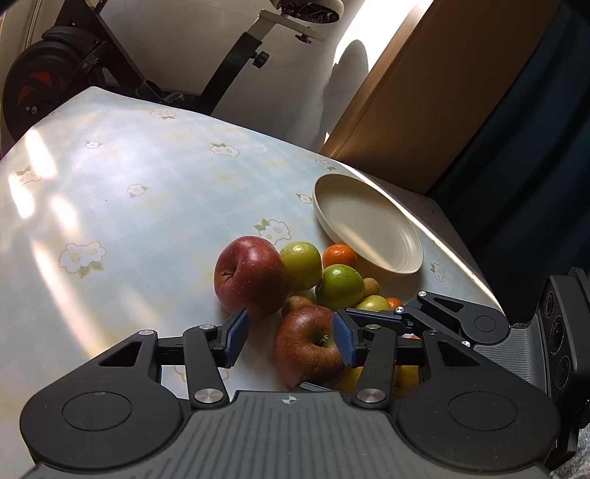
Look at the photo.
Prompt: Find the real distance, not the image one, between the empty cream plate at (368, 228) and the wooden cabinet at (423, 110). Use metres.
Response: Estimated: 0.342 metres.

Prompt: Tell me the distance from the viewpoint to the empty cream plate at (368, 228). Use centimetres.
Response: It's about 38.4 centimetres away.

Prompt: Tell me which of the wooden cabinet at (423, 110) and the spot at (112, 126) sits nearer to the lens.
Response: Pretty sure it's the spot at (112, 126).

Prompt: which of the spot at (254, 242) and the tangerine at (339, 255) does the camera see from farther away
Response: The tangerine at (339, 255) is the farther one.

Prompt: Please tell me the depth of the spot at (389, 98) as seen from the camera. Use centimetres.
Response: I'd say 47.4 centimetres.

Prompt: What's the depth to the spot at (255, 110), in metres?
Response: I'd estimate 1.024 metres.

